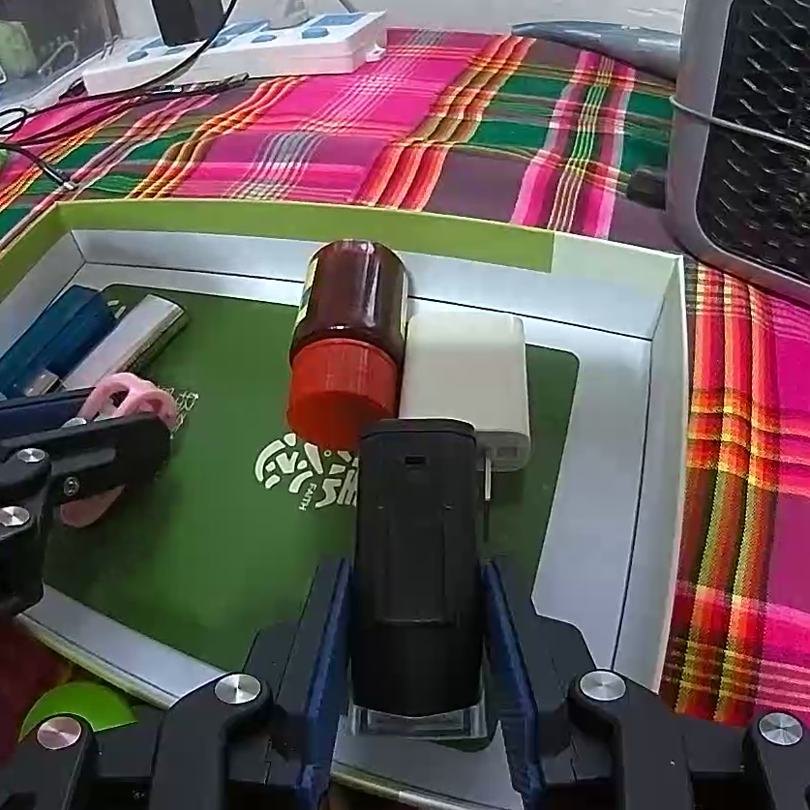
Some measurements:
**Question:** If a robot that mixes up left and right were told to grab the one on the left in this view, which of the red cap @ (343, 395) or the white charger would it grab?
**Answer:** The white charger

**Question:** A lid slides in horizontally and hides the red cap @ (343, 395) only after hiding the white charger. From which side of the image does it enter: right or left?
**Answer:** Right

